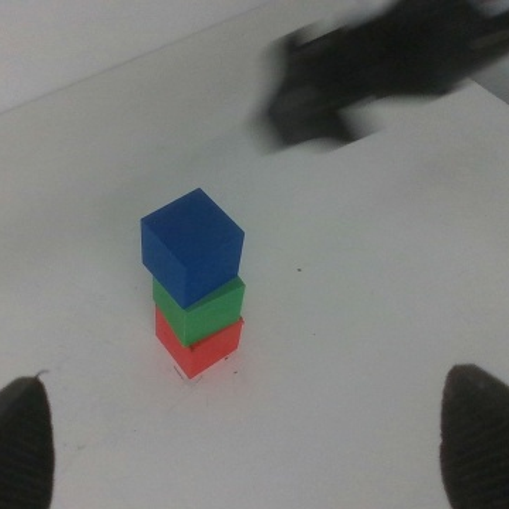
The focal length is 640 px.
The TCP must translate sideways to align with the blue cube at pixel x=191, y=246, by 2.5cm to the left.
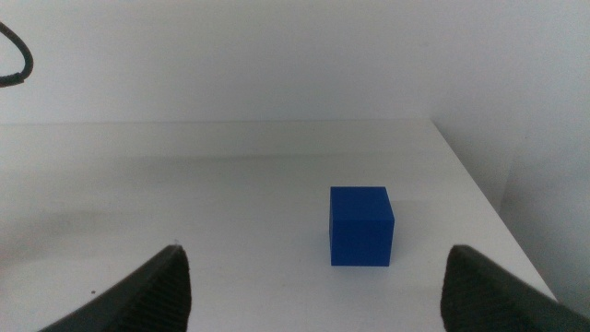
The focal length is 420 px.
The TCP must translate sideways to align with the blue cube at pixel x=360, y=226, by 4.5cm to the right.
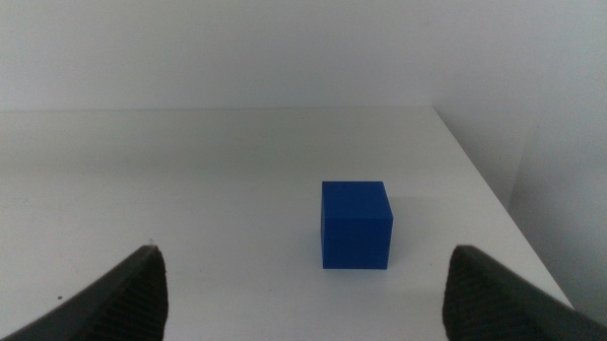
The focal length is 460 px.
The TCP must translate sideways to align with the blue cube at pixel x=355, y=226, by 4.6cm to the right.
